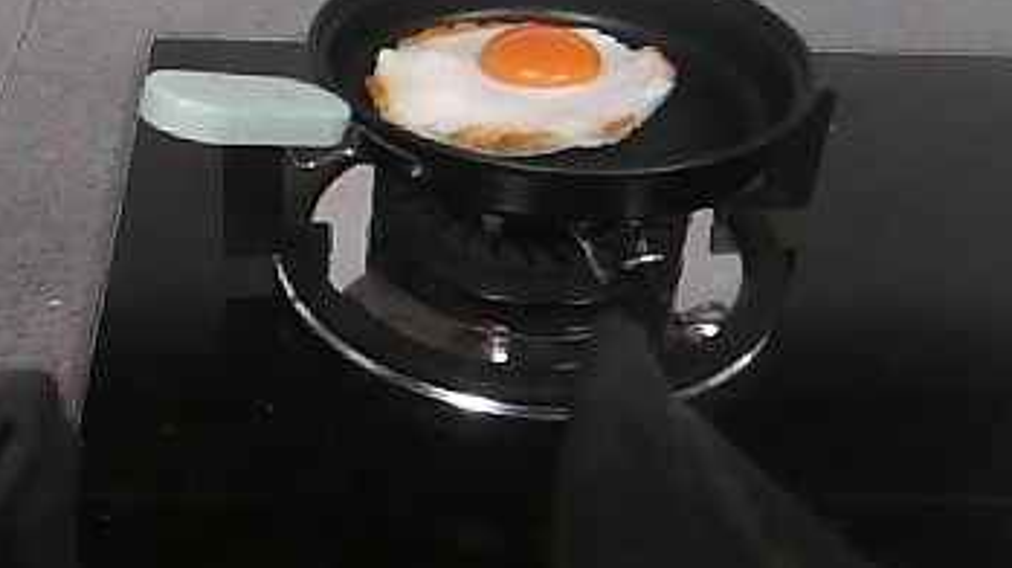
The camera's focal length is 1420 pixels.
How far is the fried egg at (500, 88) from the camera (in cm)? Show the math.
Actual span ≈ 10.2 cm
Edges: (366, 88), (671, 88)
Span in pixels = 671 - 366 = 305 px
Depth = focal length * actual span / span in pixels = 1420 * 10.2 / 305 = 47.5 cm
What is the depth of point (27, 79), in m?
0.621
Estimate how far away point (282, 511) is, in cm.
40.6
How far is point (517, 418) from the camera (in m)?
0.440
